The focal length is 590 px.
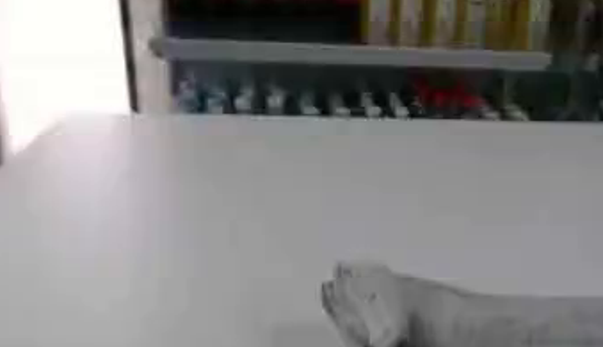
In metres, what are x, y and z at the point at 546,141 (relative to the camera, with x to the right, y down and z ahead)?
(0.229, -0.030, 0.532)

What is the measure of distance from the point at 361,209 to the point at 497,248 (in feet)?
0.31

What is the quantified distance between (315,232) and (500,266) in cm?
11.3

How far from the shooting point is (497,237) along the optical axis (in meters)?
0.36

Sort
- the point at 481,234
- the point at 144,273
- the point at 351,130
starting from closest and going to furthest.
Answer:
the point at 144,273 < the point at 481,234 < the point at 351,130

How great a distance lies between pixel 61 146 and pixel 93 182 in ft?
0.26

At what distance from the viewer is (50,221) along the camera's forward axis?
374 mm

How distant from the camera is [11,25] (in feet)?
6.07

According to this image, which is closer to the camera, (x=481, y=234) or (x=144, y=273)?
(x=144, y=273)

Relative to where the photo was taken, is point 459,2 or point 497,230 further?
point 459,2

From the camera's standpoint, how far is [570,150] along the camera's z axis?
1.685 ft

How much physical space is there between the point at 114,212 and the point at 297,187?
124 millimetres

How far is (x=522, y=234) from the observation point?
0.37 m

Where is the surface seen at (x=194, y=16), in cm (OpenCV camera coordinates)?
(-22.1, -32.7, 127.7)

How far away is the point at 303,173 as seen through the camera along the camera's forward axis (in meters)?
0.45

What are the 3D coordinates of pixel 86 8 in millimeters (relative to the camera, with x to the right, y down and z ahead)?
(-636, -489, 1829)

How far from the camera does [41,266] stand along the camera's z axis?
1.074 feet

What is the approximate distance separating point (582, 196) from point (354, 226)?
18.3 cm

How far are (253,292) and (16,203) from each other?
0.622 ft

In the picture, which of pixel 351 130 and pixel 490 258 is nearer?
pixel 490 258

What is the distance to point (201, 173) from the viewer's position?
444mm

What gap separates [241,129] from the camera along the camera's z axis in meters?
0.54

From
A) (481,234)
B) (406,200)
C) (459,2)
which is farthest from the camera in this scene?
(459,2)
